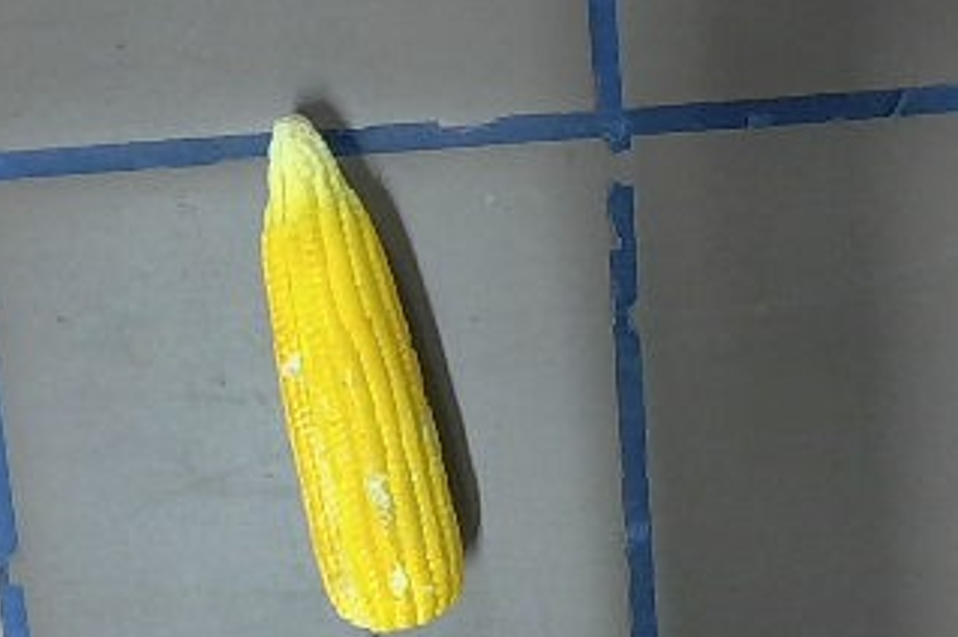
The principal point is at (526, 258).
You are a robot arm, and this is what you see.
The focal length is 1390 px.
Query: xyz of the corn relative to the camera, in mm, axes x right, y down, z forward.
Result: (-58, 62, 494)
